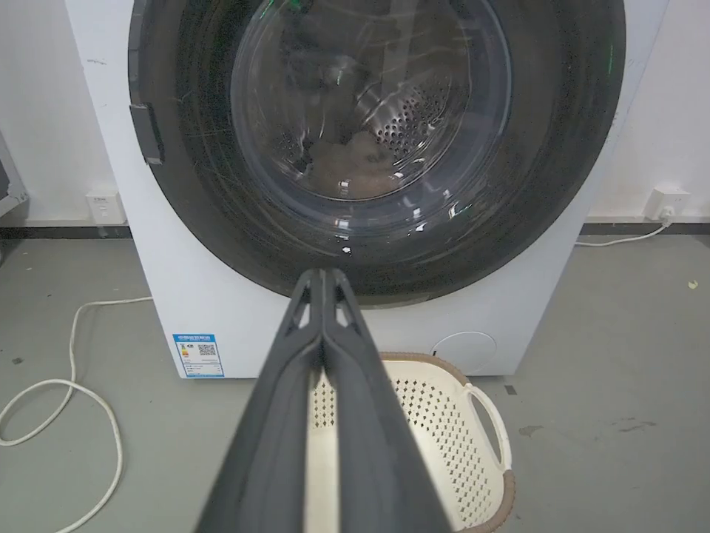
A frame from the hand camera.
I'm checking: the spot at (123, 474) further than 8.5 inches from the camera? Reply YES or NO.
YES
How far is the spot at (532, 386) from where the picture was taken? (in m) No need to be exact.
Close to 0.71 metres.
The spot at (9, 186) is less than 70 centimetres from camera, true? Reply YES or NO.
NO
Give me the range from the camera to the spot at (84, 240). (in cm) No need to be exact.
Somewhere near 106 centimetres.
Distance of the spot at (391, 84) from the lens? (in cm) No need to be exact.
Somewhere near 41 centimetres.
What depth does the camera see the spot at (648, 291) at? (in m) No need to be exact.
0.96 metres.
